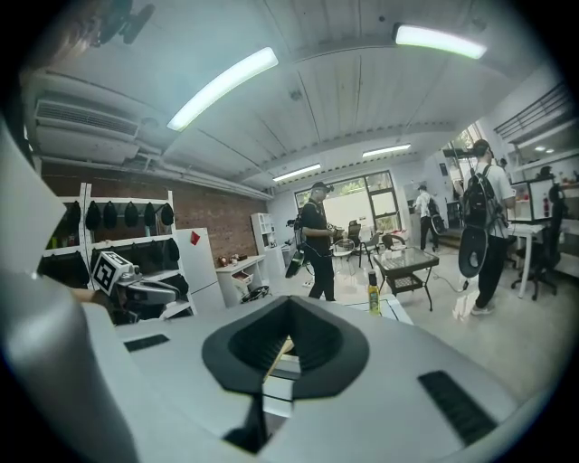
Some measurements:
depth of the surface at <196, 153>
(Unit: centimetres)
Maybe 195.0 cm.
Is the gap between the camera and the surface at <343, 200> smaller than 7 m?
yes
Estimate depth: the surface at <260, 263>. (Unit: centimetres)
Approximately 317.6 cm.
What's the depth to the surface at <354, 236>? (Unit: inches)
It's 150.6 in away.
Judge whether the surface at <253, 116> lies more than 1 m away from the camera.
yes
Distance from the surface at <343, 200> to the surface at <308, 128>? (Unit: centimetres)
Close to 283.9 cm.
